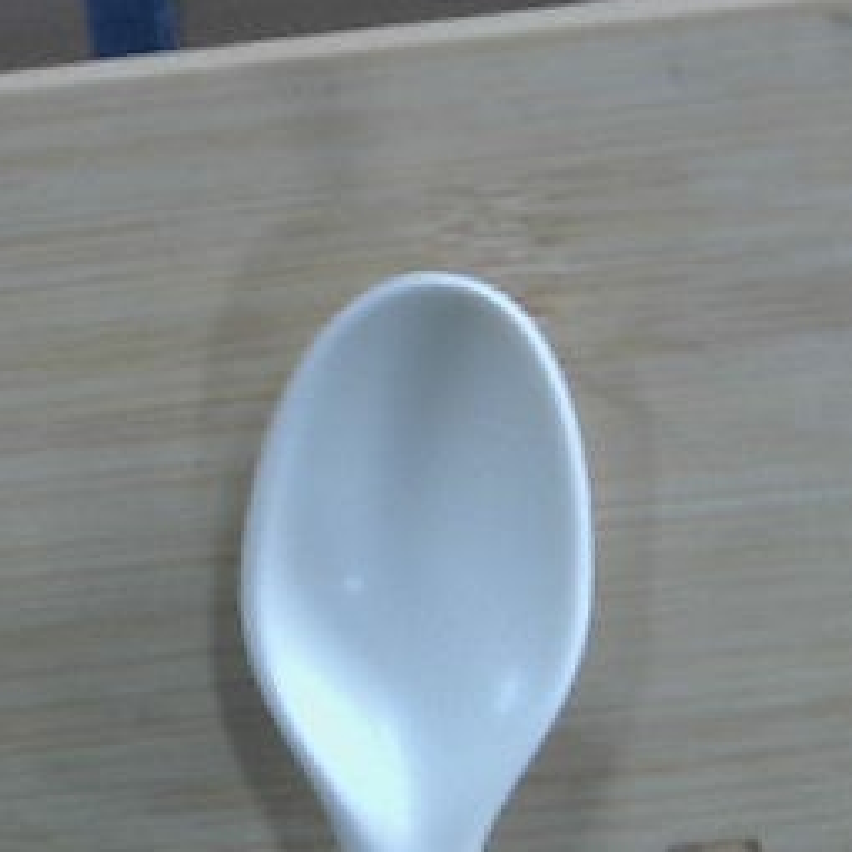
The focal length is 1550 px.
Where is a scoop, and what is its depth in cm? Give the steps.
Position in the image: (412, 586)
Edges: (262, 694), (569, 694)
Apparent size = 569 - 262 = 307 px
Actual size ≈ 2.9 cm
Distance from the camera = focal length · actual size / apparent size = 1550 · 2.9 / 307 = 14.6 cm
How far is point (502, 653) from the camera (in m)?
0.15
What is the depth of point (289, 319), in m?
0.15
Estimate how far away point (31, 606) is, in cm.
15.6
